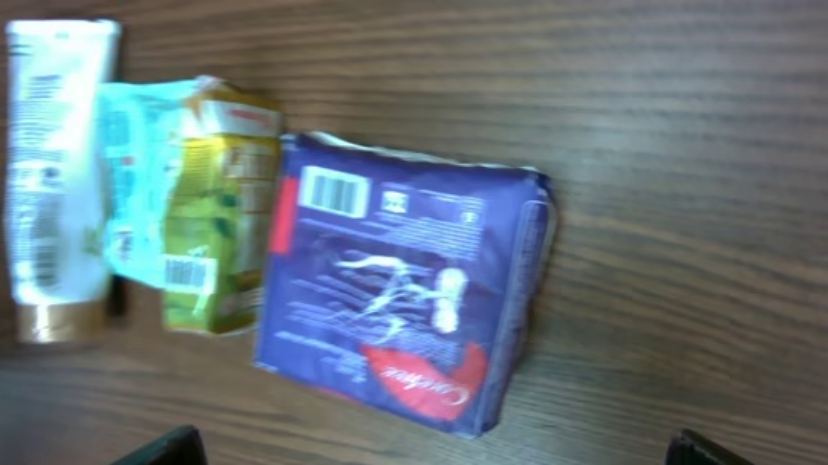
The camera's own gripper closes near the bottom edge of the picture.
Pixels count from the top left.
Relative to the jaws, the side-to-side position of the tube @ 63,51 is 24.1 cm left.
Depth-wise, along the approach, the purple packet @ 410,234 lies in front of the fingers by 13.3 cm.
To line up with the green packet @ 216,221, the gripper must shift left.
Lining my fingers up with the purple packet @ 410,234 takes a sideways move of 1.0 cm left.
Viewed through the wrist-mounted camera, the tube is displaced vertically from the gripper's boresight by 7.0 cm up.
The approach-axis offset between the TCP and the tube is 27.7 cm.
